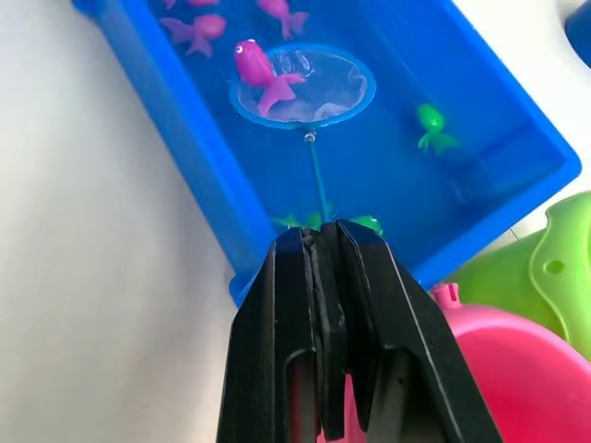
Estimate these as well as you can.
<question>Compute the depth of the surface at (226,253) in camera coordinates. Answer in millimetres.</question>
<answer>196</answer>
<question>What distance separates the surface at (169,365) from the camera (millimetres)?</question>
<answer>174</answer>
<question>Am I right that the surface at (64,221) is closer to the camera than the surface at (421,112), or not? True or false?</question>
<answer>True</answer>
<question>What's the distance to the surface at (317,257) from the camera position (millimetres)?</question>
<answer>75</answer>
<question>What distance is the surface at (428,273) from the camera at (millimetres)?</question>
<answer>155</answer>
